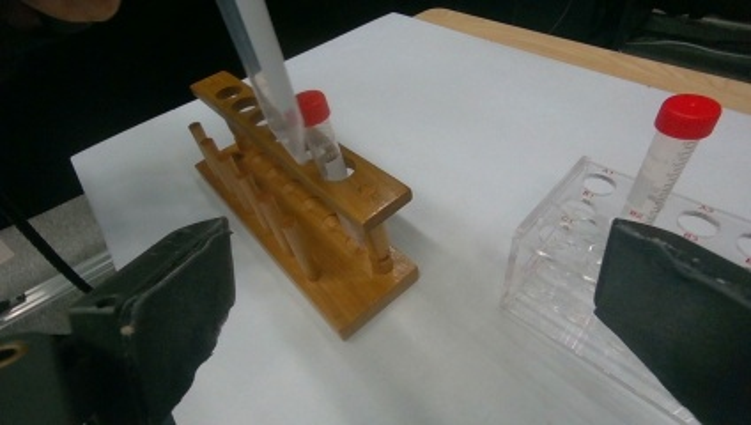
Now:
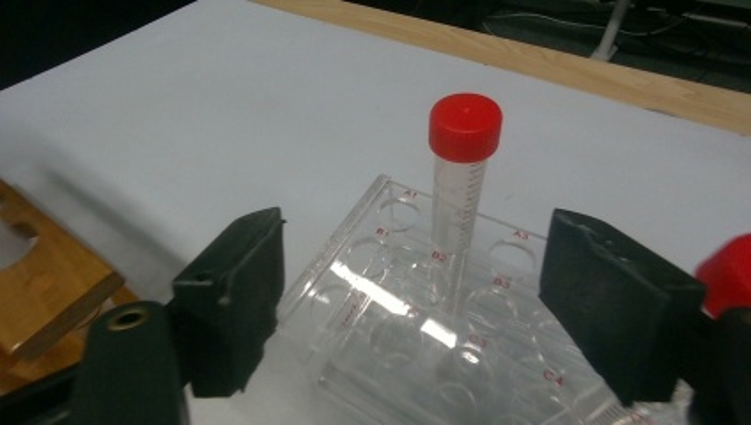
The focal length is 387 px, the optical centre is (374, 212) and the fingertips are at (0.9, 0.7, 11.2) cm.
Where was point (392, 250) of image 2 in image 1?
[594, 208]
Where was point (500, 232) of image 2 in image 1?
[685, 206]
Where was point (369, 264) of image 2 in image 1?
[572, 217]
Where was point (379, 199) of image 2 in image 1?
[582, 172]
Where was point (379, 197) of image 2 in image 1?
[582, 171]
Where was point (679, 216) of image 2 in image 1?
out of view
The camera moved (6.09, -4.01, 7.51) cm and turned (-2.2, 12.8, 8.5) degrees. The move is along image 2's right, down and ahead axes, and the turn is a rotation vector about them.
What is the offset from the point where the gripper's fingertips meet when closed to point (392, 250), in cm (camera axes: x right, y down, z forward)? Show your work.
In image 1: (594, 208)
Lens distortion: small
Without the rotation = (594, 208) rotated by (2.2, -12.8, -8.5) degrees = (488, 171)
Disparity in x = 488 - 392 = 96 px
Pixels from centre = 488 - 374 = 114 px
Depth = (focal length × move right - pixels from centre × move ahead) / disparity = (387 × 6.09 - 114 × 7.51) / 96 = (2356.83 - 856.14) / 96 = 1500.69 / 96 = 15.6 cm
Right of the camera = (x - centre x) × depth / focal length = (392 - 374) × 15.6 / 387 = 0.7 cm
Down from the camera = (y - centre y) × depth / focal length = (250 - 212) × 15.6 / 387 = 1.5 cm
Offset = (right, down, depth) - fingertips = (0.7, 1.5, 15.6) - (0.9, 0.7, 11.2) = (-0.2, 0.8, 4.4) cm
Between the fingers? no
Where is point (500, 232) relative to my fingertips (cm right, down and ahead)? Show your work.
In image 1: (685, 206)
Lens distortion: small
Without the rotation = (685, 206) rotated by (2.2, -12.8, -8.5) degrees = (559, 159)
Disparity in y = 159 - 232 = -73 px
Pixels from centre = 159 - 212 = -53 px
Depth = (focal length × move down - pixels from centre × move ahead) / disparity = (387 × (-4.01) - (-53) × 7.51) / (-73) = (-1551.87 - (-398.03)) / (-73) = -1153.84 / (-73) = 15.8 cm
Right of the camera = (x - centre x) × depth / focal length = (500 - 374) × 15.8 / 387 = 5.1 cm
Down from the camera = (y - centre y) × depth / focal length = (232 - 212) × 15.8 / 387 = 0.8 cm
Offset = (right, down, depth) - fingertips = (5.1, 0.8, 15.8) - (0.9, 0.7, 11.2) = (4.2, 0.1, 4.6) cm
Between the fingers? no
